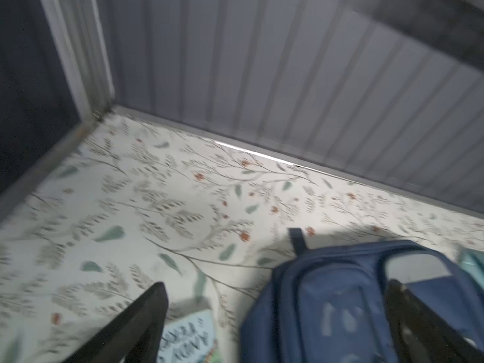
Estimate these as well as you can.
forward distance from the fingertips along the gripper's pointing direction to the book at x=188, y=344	6 cm.
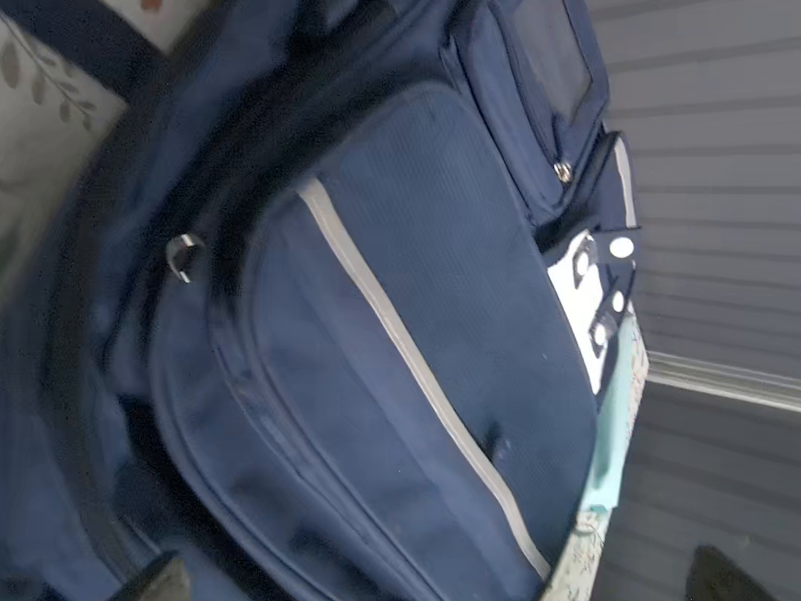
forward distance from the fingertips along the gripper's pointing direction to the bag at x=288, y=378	7 cm.
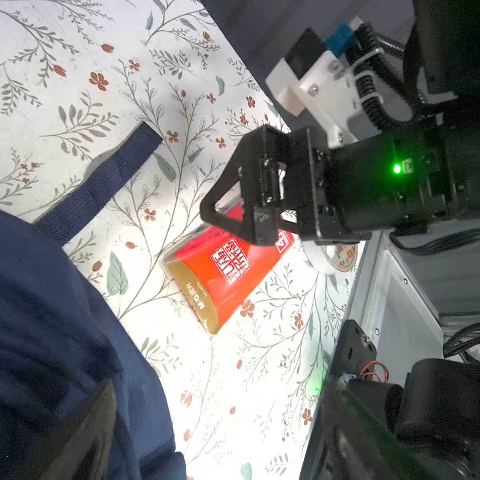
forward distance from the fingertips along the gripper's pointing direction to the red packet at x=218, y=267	16 cm.
